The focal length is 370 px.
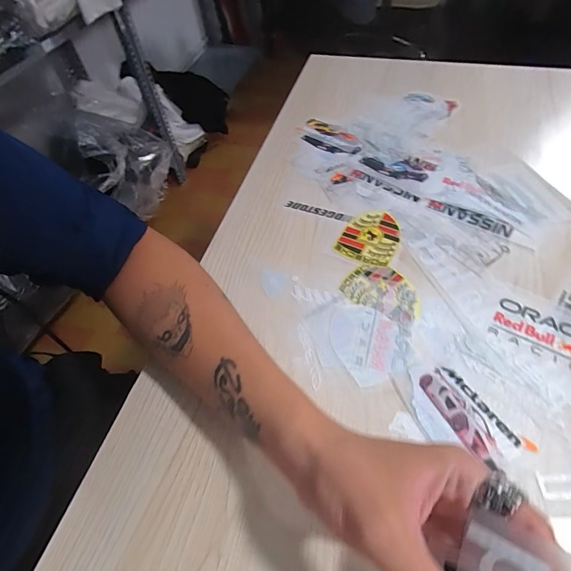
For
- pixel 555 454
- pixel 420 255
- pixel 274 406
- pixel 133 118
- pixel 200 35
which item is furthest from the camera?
pixel 200 35

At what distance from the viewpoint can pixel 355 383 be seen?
0.310 m

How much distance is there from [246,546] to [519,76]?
0.714 metres

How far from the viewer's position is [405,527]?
0.167 m

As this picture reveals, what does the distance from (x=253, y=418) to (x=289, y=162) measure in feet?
1.108

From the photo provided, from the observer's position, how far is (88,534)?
0.870ft

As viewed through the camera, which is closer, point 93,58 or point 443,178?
point 443,178

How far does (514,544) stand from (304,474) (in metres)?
0.101

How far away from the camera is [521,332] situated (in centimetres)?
32.1

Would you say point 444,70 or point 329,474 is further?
point 444,70

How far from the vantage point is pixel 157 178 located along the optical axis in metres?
1.293

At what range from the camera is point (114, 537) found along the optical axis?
0.262 m

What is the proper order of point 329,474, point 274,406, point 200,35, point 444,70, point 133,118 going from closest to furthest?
point 329,474 < point 274,406 < point 444,70 < point 133,118 < point 200,35

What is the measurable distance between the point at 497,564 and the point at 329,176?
38.4cm

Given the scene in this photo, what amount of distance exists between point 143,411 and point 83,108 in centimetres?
130.2

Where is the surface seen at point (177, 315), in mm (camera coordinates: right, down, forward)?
(-82, 23, 284)

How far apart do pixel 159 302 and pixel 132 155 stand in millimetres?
1189

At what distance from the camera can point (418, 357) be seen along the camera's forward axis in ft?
1.034

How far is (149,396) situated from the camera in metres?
0.317

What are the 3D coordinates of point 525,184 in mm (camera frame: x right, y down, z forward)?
(265, -112, 410)

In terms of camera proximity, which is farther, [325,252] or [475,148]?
[475,148]

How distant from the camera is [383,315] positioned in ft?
1.121

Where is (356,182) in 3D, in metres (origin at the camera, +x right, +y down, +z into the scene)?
(0.084, -0.123, 0.442)
